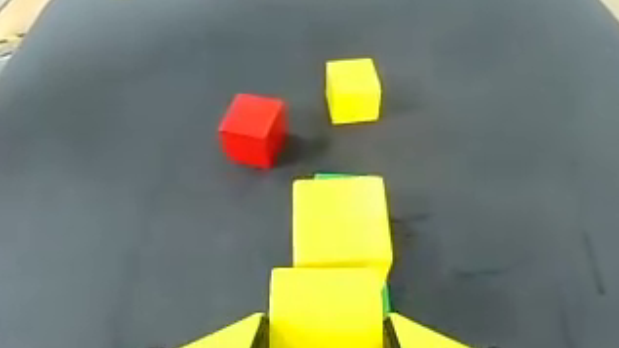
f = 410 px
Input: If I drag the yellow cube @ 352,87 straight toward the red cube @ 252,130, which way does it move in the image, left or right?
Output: left
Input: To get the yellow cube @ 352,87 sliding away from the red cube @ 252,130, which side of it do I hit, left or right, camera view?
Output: left
